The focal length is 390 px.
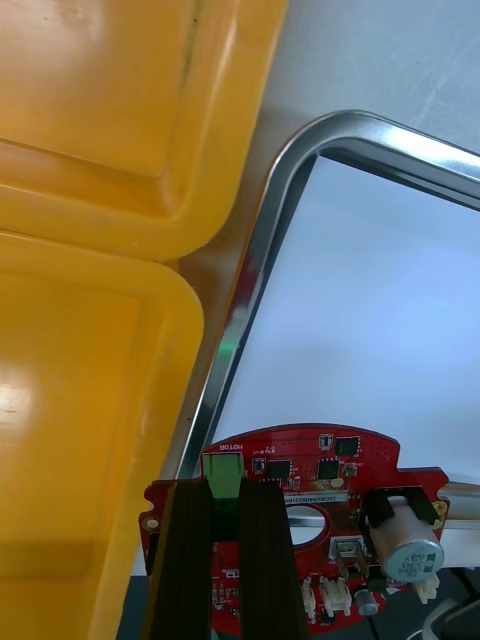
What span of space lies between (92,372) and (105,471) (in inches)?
3.07

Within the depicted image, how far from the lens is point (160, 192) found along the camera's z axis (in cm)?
17.3

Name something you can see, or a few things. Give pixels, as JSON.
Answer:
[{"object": "board", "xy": [319, 471]}]

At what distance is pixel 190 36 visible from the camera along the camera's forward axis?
0.167 meters

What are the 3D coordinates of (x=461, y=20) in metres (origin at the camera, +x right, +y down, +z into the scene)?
(0.110, -0.138, 0.186)

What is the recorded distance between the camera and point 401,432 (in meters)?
0.300

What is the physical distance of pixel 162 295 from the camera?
0.146 metres

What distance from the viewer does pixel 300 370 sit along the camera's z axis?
255mm

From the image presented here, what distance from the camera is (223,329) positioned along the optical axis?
7.96 inches

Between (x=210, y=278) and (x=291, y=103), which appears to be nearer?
(x=291, y=103)

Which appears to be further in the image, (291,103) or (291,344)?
(291,344)

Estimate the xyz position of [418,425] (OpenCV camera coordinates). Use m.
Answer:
(0.145, 0.089, 0.300)

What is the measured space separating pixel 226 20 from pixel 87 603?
1.176 feet

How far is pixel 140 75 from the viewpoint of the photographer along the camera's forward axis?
0.560ft

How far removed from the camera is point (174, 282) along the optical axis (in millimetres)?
144

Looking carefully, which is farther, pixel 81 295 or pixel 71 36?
pixel 81 295

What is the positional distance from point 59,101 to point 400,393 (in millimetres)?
272

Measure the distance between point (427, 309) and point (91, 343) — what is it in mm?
209
